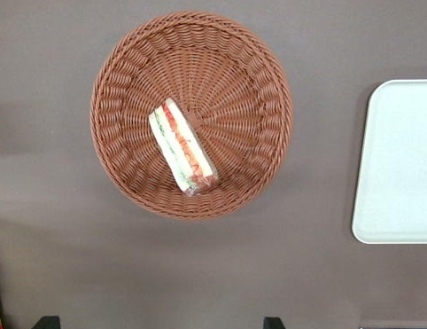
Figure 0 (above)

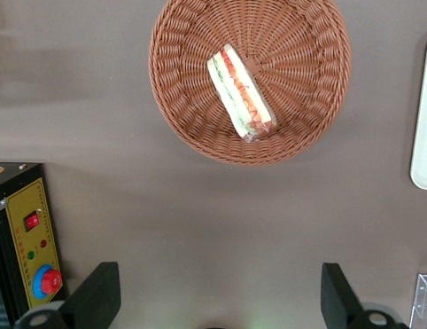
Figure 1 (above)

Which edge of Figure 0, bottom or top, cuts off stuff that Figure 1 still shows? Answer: Bottom.
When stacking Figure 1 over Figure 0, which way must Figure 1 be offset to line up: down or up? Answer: Down.
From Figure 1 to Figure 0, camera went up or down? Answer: Up.
